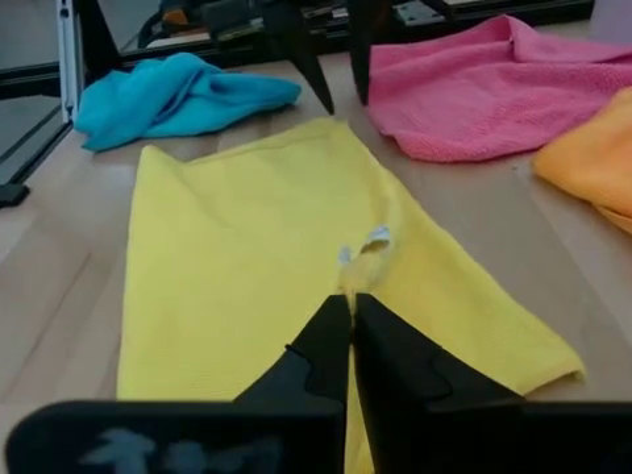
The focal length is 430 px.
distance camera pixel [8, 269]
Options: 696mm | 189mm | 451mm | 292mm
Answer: 292mm
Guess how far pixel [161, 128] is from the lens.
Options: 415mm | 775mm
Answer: 415mm
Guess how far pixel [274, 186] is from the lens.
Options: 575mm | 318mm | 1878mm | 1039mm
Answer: 318mm
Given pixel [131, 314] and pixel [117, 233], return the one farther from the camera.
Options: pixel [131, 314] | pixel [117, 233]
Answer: pixel [117, 233]
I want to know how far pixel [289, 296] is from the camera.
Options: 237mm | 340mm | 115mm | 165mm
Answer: 237mm
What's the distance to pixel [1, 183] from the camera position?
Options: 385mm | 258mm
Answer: 385mm
